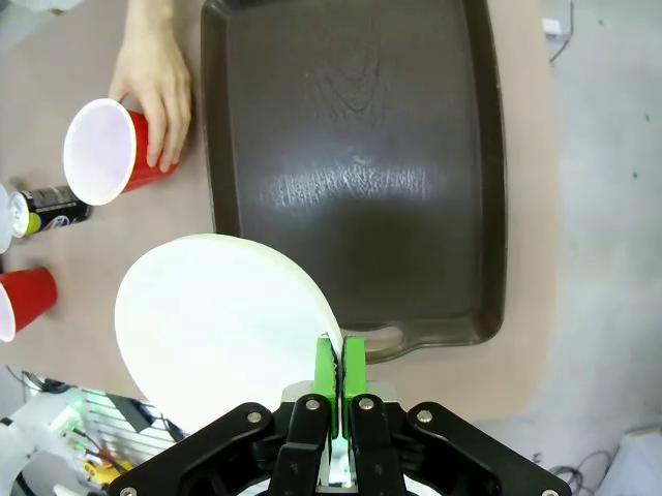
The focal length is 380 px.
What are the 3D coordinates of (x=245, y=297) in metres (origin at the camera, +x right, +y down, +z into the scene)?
(-0.043, 0.019, 0.174)

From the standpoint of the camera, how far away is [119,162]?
0.317m

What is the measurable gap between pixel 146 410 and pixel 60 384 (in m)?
0.246

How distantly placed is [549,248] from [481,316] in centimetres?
10.2

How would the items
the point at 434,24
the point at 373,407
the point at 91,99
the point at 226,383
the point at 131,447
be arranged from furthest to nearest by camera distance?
the point at 131,447 → the point at 91,99 → the point at 434,24 → the point at 226,383 → the point at 373,407

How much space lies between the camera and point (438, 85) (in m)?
0.327

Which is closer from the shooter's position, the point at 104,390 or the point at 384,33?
the point at 384,33

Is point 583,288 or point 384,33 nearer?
point 384,33

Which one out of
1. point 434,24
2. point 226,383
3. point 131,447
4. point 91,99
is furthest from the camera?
point 131,447

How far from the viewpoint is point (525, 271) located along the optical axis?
35.7cm

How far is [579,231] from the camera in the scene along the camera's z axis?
1.136 m

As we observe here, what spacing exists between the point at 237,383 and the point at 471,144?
29.4cm

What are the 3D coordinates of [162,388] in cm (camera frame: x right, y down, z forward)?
(-9.6, 7.3, 18.5)

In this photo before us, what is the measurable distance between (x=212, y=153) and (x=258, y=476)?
0.323 meters

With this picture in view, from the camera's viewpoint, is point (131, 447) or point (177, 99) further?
point (131, 447)

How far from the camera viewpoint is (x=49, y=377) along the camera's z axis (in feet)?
1.693

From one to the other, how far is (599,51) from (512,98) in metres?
1.154

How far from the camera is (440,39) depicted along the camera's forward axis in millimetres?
316

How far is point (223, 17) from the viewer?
0.331 metres

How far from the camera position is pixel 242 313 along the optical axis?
7.02 inches

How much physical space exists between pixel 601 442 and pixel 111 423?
194.6 cm

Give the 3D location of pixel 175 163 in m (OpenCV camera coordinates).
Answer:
(-0.167, -0.096, 0.357)

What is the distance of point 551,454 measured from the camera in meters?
1.359
